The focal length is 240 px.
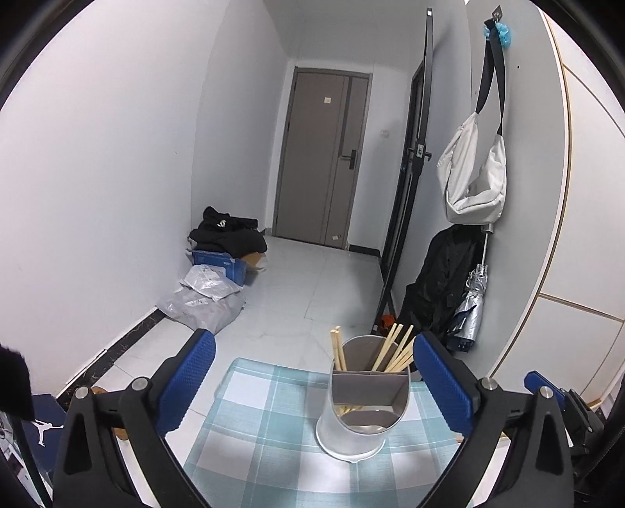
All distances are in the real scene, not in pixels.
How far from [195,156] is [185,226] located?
412 millimetres

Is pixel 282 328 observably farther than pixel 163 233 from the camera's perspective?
Yes

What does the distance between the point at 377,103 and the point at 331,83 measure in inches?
21.06

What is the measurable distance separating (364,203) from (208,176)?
167.9 cm

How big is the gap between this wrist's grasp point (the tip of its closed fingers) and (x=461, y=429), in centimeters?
9.3

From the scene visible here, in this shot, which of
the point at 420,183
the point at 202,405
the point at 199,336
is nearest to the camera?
the point at 199,336

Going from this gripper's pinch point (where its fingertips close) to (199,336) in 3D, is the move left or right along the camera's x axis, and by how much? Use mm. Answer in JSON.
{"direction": "left", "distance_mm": 49}

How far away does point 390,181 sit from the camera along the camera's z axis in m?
2.344

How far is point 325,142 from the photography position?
7.588 feet

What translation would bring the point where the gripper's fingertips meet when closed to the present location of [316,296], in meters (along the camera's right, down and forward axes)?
(0.033, 0.167, 1.500)

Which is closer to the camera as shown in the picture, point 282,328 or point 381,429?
point 381,429

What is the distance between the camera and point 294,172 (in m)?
2.497

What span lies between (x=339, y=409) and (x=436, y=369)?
0.295 m

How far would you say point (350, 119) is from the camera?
217.0cm

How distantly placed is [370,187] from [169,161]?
2.000 m

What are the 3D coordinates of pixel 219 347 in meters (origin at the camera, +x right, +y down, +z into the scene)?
(-0.433, 0.380, 1.031)

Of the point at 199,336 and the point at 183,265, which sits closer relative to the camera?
the point at 199,336

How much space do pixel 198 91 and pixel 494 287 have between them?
60.89 inches

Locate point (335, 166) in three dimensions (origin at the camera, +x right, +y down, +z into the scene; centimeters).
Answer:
(25.4, -106.5, 239.7)

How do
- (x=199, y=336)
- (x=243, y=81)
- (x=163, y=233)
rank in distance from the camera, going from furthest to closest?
(x=243, y=81), (x=163, y=233), (x=199, y=336)

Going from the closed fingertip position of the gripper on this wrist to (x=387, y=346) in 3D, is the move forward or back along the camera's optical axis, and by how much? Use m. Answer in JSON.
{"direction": "forward", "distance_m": 0.183}

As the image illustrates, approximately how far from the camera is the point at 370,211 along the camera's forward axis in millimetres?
2512

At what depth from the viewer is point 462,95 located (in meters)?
0.642

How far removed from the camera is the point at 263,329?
48.41 inches

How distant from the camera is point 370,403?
0.307 m

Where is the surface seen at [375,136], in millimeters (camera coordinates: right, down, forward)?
(666, -1367, 2193)

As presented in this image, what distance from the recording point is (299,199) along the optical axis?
2.603 metres
